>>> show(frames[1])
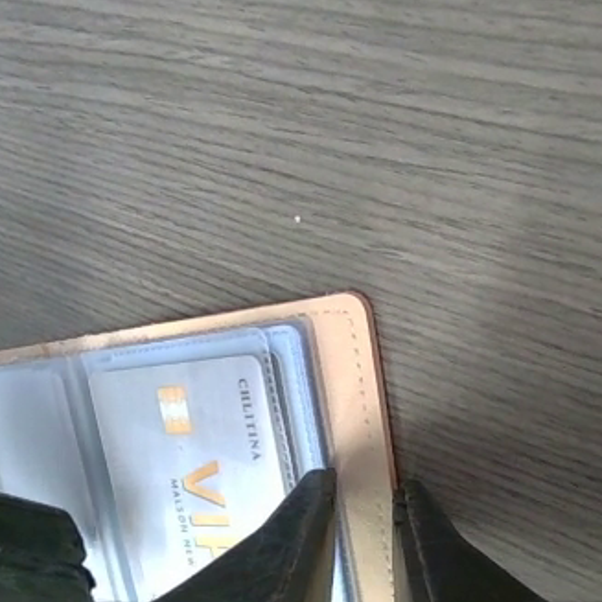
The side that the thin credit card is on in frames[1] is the left.
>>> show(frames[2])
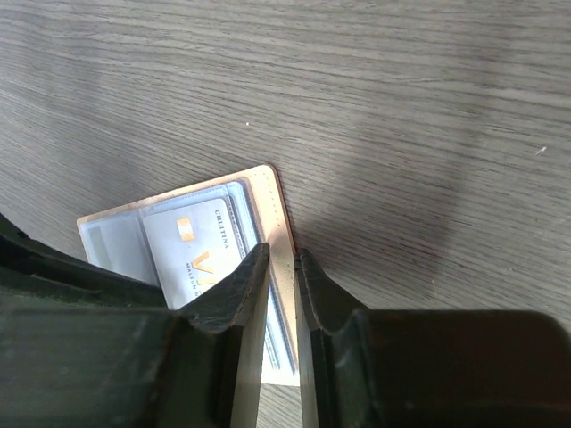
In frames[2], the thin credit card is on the left.
